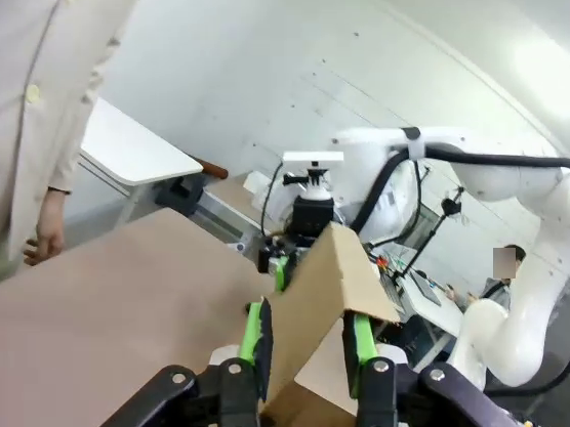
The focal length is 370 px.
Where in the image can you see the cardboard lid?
(329, 291)

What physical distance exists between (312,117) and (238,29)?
96.4cm

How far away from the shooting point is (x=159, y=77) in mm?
2162

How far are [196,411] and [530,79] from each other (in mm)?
3191

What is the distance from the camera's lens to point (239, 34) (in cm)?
277.5

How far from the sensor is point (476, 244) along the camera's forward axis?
3225 millimetres

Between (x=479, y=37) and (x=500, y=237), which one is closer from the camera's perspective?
(x=479, y=37)

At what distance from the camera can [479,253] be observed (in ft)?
10.630

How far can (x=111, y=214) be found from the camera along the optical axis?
2.261 meters

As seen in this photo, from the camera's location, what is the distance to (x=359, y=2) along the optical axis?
285.6 centimetres

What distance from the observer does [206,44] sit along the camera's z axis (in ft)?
7.960

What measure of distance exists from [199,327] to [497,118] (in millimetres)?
3391

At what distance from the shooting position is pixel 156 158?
3.702ft

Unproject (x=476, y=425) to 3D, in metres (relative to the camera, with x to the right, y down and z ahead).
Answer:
(0.054, 0.060, 0.083)

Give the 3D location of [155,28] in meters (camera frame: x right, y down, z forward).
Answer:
(-0.703, -1.002, 1.755)

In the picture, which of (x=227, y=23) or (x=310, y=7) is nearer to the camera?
(x=227, y=23)

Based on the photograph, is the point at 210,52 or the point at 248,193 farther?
the point at 210,52

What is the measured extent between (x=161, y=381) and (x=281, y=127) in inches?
121.74
